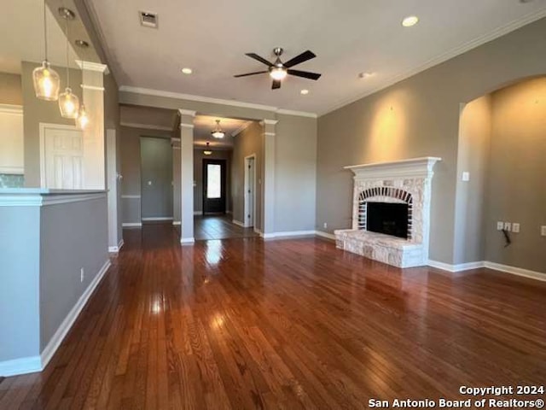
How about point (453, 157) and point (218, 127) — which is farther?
point (218, 127)

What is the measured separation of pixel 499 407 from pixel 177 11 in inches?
165

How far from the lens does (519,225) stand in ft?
12.6

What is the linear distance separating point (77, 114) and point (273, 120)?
13.6 ft

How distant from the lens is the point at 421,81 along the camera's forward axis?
4.38 metres

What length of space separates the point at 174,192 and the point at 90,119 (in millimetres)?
5220

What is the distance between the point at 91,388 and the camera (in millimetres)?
1618

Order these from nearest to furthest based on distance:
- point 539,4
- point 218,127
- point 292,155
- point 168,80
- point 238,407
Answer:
1. point 238,407
2. point 539,4
3. point 168,80
4. point 292,155
5. point 218,127

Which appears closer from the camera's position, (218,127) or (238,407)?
(238,407)

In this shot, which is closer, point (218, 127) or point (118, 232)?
point (118, 232)

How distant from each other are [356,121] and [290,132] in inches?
66.9

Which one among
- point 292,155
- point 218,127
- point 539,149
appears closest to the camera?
point 539,149

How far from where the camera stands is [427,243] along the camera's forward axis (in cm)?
431

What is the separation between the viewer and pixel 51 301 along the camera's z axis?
1968mm

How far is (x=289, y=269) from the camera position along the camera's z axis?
411cm

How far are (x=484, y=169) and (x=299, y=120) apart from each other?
4108 mm

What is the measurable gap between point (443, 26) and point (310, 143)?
406cm

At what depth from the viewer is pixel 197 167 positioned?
1198 cm

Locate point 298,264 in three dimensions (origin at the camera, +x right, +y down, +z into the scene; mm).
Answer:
(394, 929, 4387)

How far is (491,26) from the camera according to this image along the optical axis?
3.24 meters

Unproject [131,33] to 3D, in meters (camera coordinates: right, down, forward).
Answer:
(-1.75, -2.12, 3.47)

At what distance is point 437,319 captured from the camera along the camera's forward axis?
8.26ft

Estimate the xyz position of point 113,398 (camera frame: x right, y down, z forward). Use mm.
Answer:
(-880, 1063, 1540)
